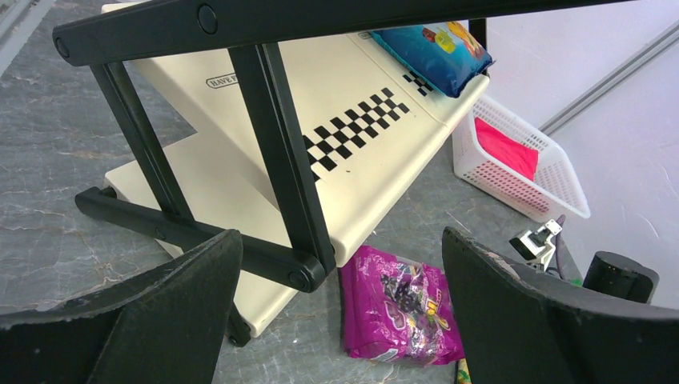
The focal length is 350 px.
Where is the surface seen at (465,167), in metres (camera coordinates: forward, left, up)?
(0.749, -0.262, 0.056)

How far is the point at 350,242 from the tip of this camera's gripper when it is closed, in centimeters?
9.0

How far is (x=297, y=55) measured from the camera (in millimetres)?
327

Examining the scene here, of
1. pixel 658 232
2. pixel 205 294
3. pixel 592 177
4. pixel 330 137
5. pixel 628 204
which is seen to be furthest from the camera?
pixel 592 177

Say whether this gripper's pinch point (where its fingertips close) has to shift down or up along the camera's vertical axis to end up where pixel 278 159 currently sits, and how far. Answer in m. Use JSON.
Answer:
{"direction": "up", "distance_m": 0.037}

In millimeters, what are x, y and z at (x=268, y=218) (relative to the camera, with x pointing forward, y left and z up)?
(456, 100, -33)

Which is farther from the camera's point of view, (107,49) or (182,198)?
(182,198)

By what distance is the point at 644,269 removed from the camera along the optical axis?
43.6 cm

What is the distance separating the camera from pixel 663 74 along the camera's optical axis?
785 mm

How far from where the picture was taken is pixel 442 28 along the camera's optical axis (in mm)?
443

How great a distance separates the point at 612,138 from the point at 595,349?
1.018 metres

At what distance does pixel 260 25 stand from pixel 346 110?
0.189m

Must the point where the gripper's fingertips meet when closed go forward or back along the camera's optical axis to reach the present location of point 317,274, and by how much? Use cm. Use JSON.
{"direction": "forward", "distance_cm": 6.5}

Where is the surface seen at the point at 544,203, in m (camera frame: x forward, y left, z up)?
(0.761, -0.442, -0.023)

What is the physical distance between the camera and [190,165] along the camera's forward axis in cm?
44.0

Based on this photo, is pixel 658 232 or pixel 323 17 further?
pixel 658 232

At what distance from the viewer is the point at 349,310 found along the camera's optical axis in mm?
439

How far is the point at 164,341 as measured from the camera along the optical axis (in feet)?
0.275

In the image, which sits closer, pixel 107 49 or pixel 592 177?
pixel 107 49

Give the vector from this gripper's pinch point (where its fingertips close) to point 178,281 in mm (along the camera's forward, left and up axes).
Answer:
(-58, 42, -5)

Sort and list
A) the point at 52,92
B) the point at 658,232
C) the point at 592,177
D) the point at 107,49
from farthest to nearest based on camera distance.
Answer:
the point at 592,177 > the point at 658,232 > the point at 52,92 > the point at 107,49

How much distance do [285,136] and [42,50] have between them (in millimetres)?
494

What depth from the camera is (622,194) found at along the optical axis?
803 millimetres

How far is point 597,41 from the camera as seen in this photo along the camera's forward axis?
2.595ft

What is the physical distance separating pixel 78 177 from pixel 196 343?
39.4cm

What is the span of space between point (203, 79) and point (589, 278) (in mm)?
520

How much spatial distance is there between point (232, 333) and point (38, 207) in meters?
0.241
